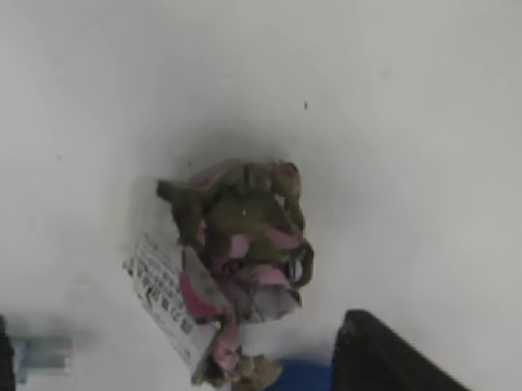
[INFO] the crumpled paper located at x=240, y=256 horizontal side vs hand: right
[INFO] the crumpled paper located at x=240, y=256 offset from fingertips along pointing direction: 2.4 cm
